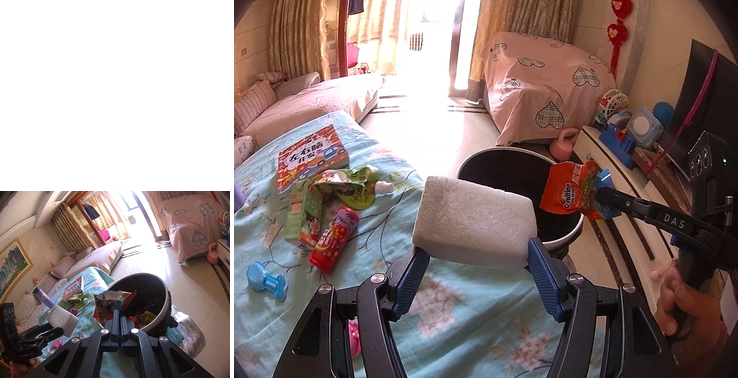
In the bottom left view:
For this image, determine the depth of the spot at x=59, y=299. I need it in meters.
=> 0.585m
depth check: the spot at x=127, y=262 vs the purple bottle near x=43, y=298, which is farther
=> the spot at x=127, y=262
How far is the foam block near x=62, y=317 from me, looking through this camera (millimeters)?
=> 162mm
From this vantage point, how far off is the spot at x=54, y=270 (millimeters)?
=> 2017mm
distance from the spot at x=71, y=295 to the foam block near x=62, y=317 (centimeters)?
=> 32.4cm
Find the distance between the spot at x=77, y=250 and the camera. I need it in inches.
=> 104.8in
